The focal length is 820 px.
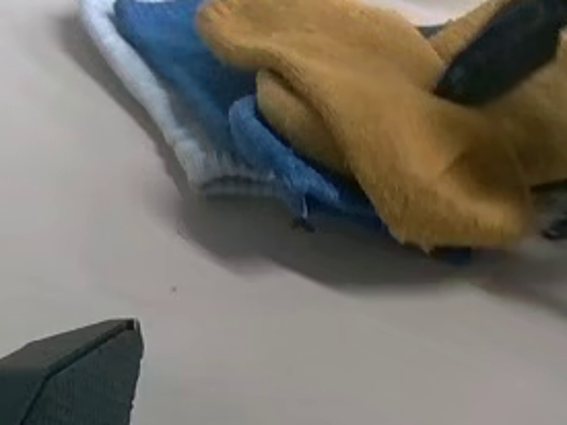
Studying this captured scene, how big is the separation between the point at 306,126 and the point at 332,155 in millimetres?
11

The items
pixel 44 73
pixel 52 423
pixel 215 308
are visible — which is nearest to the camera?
pixel 52 423

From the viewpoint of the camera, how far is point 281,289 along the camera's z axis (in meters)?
0.226

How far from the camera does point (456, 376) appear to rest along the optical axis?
20.4 centimetres

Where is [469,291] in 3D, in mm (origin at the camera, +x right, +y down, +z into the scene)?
(55, 23, 233)

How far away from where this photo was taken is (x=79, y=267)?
0.736 ft

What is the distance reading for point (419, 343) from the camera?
0.213 metres

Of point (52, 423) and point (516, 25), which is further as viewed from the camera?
point (516, 25)

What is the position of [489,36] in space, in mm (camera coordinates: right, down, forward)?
(65, -55, 253)

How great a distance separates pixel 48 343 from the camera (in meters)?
0.092

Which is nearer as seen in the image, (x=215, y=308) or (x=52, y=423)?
(x=52, y=423)

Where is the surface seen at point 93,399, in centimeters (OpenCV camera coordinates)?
(-2.0, 2.0, 8.8)

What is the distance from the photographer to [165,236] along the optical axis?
240 millimetres

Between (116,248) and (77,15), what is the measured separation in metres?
0.158

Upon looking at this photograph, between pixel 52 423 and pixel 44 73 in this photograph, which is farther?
pixel 44 73

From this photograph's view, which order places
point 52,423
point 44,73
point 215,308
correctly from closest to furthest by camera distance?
point 52,423, point 215,308, point 44,73

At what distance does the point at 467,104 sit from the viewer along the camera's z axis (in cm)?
25.2

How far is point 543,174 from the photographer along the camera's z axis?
267 millimetres

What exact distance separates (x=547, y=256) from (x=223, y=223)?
10.2 centimetres

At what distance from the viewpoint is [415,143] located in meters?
0.229

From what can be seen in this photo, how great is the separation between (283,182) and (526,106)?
92mm

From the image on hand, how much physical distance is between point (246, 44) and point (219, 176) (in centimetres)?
4.7

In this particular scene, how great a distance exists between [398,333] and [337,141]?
0.182ft
